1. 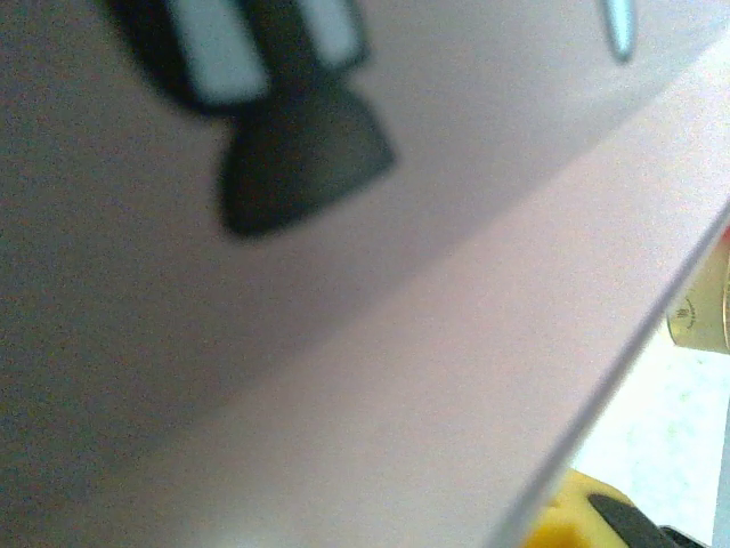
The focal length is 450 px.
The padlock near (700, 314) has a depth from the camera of 277 mm.
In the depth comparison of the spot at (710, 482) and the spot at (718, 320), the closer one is the spot at (718, 320).
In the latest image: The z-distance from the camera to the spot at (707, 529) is 400 mm.
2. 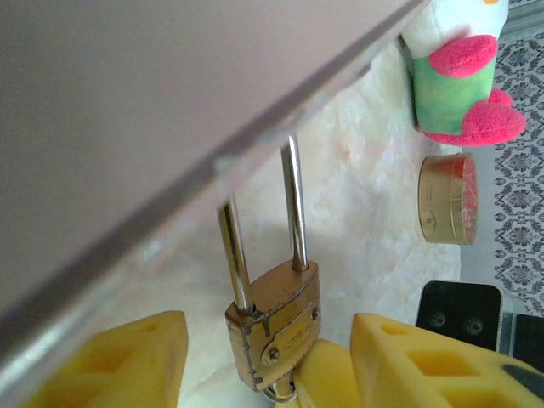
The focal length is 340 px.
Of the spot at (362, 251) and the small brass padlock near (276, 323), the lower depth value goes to the small brass padlock near (276, 323).
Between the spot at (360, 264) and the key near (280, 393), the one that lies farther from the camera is the spot at (360, 264).
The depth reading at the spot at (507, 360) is 66 mm.
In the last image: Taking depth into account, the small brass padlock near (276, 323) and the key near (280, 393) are 31 mm apart.
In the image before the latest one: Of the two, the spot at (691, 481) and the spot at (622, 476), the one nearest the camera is the spot at (622, 476).
